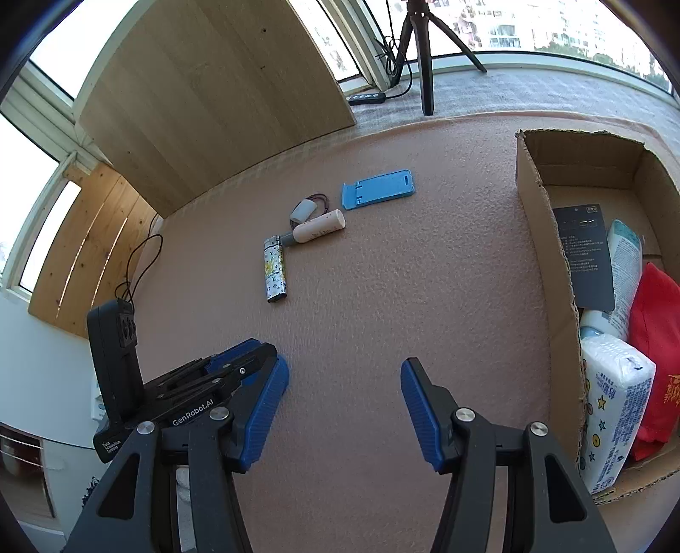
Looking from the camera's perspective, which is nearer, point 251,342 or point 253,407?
point 253,407

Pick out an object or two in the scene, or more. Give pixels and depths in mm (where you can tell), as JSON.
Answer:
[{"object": "red pouch", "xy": [655, 340]}, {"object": "black card", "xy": [585, 255]}, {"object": "tripod", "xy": [423, 55]}, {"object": "wooden board", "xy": [213, 98], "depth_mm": 300}, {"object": "white bottle", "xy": [625, 264]}, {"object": "tissue pack", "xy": [616, 400]}]

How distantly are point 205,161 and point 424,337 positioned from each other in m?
0.495

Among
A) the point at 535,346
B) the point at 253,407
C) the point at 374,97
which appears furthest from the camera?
the point at 374,97

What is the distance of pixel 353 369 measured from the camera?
0.204m

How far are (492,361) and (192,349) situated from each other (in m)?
0.339

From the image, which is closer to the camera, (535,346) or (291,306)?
(535,346)

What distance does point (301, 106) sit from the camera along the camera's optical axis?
0.317 metres

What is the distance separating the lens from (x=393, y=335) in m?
0.200

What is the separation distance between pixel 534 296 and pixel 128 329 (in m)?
0.315

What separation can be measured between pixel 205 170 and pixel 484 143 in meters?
0.487

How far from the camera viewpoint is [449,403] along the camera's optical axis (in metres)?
0.080

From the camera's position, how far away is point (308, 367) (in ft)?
0.726

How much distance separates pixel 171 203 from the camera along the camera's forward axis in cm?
51.4

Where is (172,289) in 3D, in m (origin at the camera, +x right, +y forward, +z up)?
(-0.295, 0.390, 0.010)

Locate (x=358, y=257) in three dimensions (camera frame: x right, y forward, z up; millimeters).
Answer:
(16, 242, 35)

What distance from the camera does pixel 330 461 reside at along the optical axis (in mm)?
181

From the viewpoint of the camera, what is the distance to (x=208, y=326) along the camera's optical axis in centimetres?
30.4
